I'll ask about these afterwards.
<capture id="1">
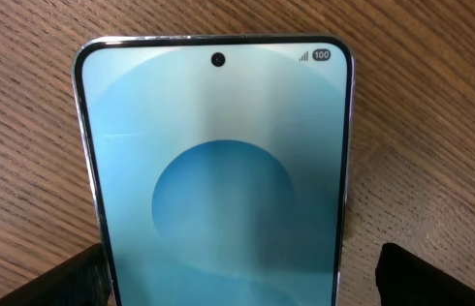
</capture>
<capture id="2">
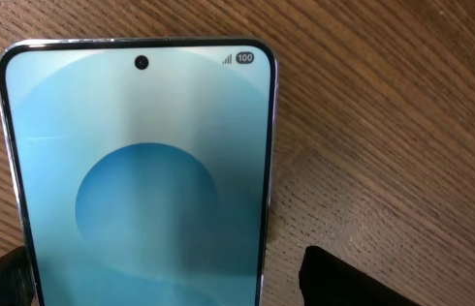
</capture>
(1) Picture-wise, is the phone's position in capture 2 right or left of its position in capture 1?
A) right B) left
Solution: B
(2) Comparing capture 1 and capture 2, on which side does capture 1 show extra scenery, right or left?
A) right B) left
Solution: B
